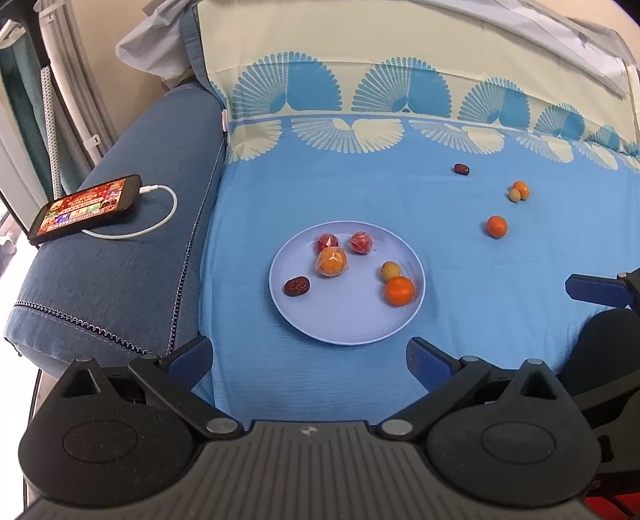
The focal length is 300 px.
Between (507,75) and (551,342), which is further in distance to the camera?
(507,75)

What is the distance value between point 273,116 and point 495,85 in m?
0.630

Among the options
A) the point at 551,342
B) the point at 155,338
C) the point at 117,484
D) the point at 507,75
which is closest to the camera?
the point at 117,484

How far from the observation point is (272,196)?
0.529 m

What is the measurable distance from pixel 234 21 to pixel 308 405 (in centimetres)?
77.4

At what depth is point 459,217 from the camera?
46.6 cm

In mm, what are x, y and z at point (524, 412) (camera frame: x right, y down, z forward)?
(54, 37, 54)

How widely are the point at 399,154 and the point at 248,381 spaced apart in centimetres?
53.9

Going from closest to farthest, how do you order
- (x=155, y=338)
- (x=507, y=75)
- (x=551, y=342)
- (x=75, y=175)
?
(x=155, y=338), (x=551, y=342), (x=507, y=75), (x=75, y=175)

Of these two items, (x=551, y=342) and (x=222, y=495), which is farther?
(x=551, y=342)

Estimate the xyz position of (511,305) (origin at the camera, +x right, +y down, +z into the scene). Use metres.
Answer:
(0.284, 0.054, 0.350)

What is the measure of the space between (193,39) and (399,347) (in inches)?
30.46

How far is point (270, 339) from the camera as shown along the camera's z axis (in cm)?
34.8

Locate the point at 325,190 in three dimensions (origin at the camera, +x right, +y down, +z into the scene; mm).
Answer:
(26, -140, 532)

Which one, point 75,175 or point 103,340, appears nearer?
point 103,340

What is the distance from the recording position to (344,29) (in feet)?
1.737

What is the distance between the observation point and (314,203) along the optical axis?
512mm

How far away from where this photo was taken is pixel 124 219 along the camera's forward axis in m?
0.286

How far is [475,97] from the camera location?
0.630 meters

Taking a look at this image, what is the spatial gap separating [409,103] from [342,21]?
0.904 feet

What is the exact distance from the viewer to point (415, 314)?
0.333 m

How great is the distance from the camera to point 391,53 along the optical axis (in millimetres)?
568

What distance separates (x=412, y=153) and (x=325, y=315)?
44.0 cm
